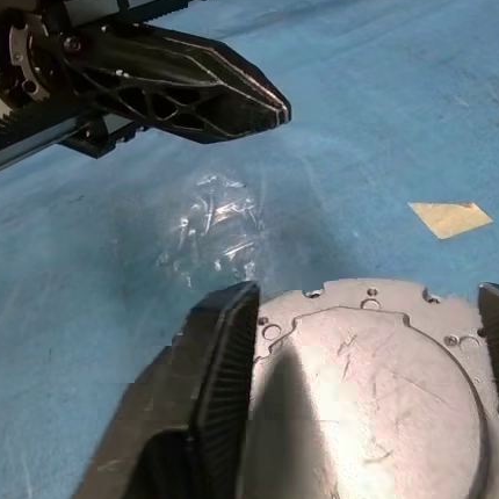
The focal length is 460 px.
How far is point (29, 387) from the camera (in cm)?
19.2
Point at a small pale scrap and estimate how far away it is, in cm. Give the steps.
Location: (445, 218)
Edge pixels: (422, 221), (492, 221)
Span in the image = 492 - 422 = 70 px
Real span: about 2.9 cm
Depth = focal length * real span / span in the image = 460 * 2.9 / 70 = 19.1 cm
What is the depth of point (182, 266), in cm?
22.1
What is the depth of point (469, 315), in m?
0.099
